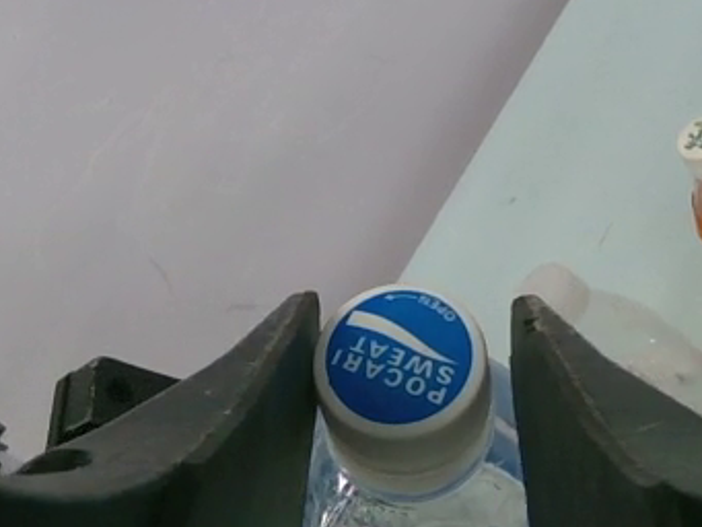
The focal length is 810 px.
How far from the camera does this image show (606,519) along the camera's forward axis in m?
0.073

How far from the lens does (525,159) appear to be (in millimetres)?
831

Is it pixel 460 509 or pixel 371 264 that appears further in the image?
pixel 371 264

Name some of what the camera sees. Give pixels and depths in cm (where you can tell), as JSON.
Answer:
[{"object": "cap", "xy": [402, 365], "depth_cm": 13.3}, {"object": "clear bottle", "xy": [639, 340]}]

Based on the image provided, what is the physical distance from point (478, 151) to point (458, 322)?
0.789 m

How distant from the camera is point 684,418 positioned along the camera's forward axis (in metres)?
0.087

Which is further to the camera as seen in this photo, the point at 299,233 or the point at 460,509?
the point at 299,233

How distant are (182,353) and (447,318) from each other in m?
0.754

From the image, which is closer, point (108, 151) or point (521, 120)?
point (108, 151)

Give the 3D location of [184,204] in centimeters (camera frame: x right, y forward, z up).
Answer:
(-16.7, 82.6, 6.0)

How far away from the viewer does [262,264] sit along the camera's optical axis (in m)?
0.882

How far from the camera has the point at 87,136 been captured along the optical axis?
768 millimetres

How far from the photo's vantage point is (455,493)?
153mm

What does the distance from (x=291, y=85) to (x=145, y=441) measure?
793 mm

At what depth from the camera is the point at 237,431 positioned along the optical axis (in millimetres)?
88

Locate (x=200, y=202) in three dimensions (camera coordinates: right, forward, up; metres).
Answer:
(-0.152, 0.834, 0.063)

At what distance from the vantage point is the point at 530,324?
0.413ft

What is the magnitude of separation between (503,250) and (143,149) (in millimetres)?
364
